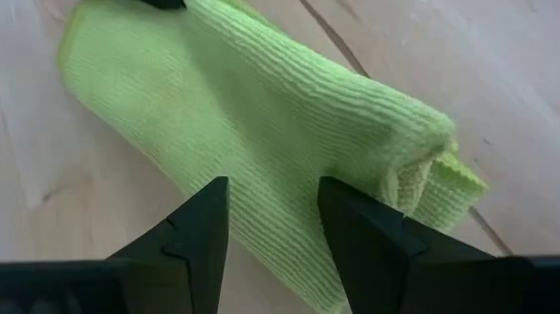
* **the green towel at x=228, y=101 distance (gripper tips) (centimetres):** 4.0
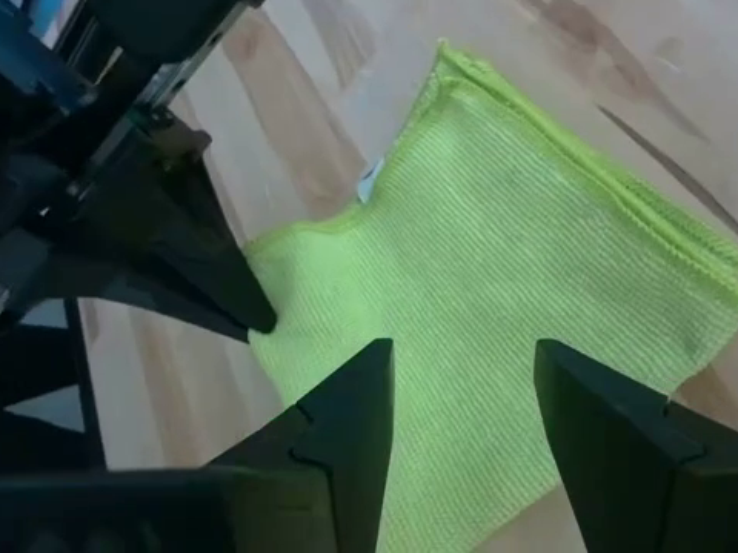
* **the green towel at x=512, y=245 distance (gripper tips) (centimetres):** 8.3
